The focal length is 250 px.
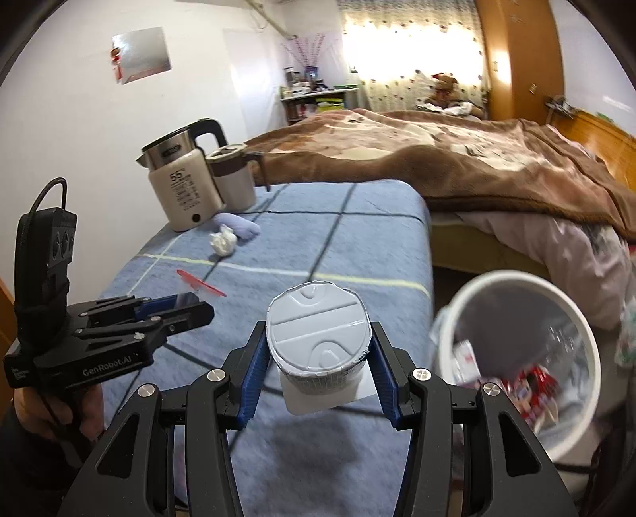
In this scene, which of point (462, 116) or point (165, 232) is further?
point (462, 116)

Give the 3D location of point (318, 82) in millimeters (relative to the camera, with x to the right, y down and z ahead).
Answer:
(18, -2020, 2109)

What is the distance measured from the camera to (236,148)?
445mm

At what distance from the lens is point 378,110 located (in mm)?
2200

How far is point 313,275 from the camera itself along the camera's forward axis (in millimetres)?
314

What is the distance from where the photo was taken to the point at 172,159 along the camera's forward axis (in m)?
0.405

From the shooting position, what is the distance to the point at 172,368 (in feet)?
0.769

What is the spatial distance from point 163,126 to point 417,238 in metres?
1.561

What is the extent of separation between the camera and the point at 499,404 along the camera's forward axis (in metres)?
0.054

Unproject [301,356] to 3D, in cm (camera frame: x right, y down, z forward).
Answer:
(-0.6, 3.6, 9.6)

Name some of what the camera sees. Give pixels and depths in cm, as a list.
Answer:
- white trash bin (517, 358): 25.5 cm
- foil lid (318, 337): 10.0 cm

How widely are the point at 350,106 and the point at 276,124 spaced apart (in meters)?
0.793

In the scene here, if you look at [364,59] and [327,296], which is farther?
[364,59]

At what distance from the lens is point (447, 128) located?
1.181 metres

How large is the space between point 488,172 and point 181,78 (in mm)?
1788

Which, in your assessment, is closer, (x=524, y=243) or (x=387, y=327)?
(x=387, y=327)

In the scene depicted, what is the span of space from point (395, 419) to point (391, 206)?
399 mm

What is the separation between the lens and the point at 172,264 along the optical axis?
39.6cm
